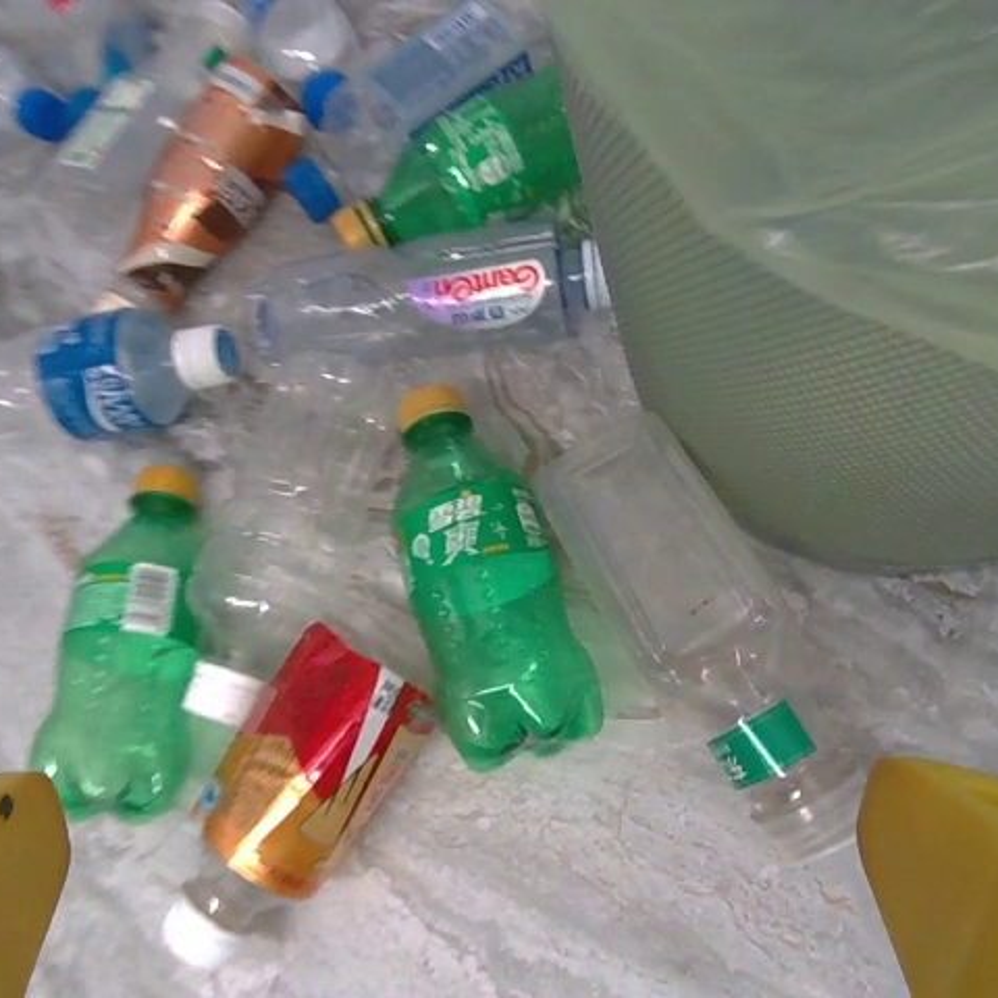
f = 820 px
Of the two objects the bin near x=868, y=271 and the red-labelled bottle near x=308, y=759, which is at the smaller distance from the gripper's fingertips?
bin
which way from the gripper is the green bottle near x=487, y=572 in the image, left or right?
right
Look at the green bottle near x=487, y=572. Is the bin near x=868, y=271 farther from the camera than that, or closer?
closer
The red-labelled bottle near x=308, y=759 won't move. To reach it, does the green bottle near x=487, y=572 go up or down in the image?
down
